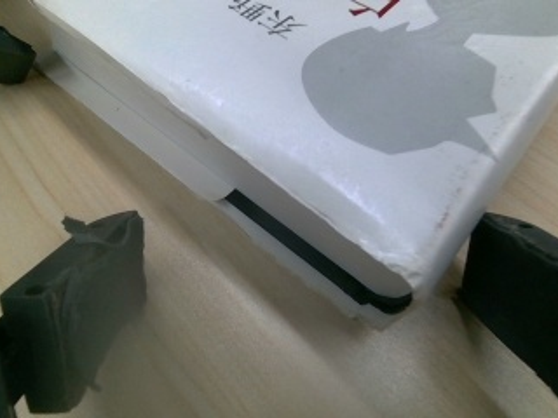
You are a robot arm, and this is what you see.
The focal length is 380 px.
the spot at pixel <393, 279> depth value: 3 inches
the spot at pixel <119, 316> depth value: 3 inches
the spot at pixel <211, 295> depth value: 4 inches
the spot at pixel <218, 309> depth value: 4 inches
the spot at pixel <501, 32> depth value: 4 inches
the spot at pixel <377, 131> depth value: 3 inches
